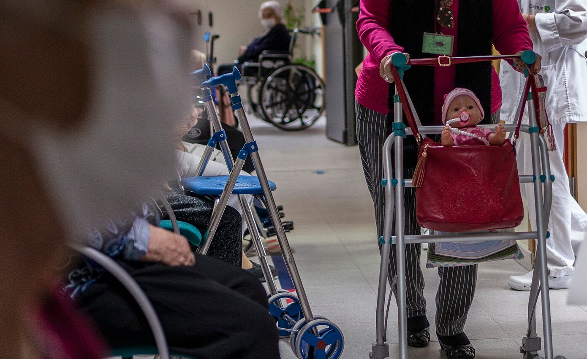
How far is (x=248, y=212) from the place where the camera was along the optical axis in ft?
10.6

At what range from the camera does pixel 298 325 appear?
330 centimetres

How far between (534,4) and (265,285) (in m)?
1.54

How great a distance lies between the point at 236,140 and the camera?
15.8 feet

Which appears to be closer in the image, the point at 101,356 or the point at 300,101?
the point at 101,356

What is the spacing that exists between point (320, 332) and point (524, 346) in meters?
0.62

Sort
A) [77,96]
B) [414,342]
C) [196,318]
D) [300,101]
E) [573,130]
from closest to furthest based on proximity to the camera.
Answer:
[77,96] < [196,318] < [414,342] < [573,130] < [300,101]

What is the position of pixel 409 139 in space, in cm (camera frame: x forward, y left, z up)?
(338, -36, 13)

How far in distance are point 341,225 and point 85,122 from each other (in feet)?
17.2

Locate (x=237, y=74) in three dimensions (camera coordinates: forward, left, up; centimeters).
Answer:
(324, 16, 31)

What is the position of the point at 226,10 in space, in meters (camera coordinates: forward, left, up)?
(15.69, 0.97, 2.43)

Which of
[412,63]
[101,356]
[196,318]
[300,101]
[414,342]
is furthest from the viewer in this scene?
[300,101]

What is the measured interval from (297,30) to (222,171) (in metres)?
8.34

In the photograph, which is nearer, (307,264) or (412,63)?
(412,63)

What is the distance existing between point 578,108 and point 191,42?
12.5 feet

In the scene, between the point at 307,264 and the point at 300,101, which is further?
the point at 300,101

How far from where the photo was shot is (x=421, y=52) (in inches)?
131

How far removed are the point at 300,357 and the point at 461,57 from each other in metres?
1.03

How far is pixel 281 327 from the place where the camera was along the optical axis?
3451 millimetres

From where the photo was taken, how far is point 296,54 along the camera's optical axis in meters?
15.1

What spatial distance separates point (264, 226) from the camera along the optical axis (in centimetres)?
400

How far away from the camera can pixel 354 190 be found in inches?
277

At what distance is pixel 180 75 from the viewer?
26.3 inches
